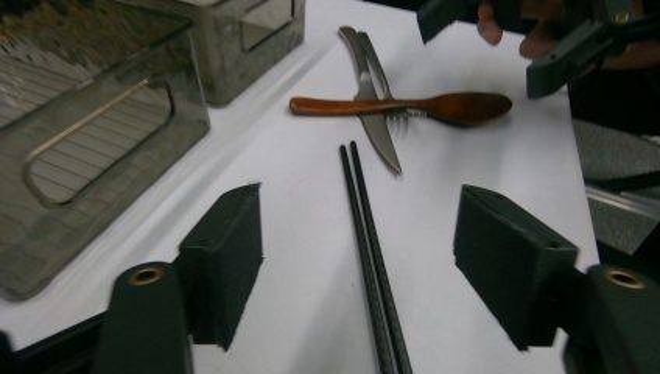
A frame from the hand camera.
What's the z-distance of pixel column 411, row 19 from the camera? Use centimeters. 41.4 cm.
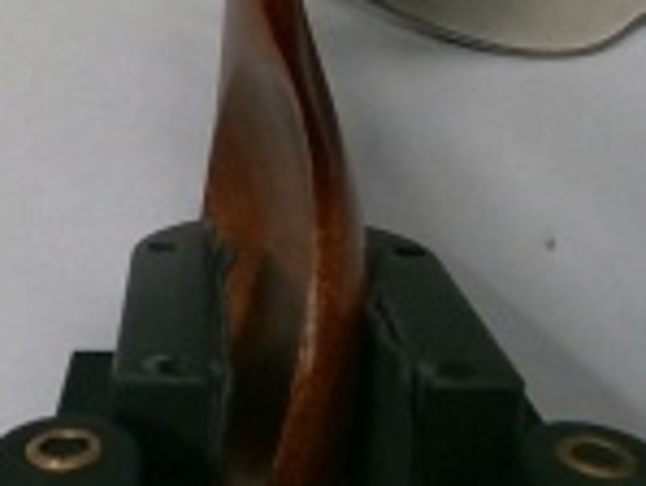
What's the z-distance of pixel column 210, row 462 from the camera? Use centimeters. 7.0 cm.
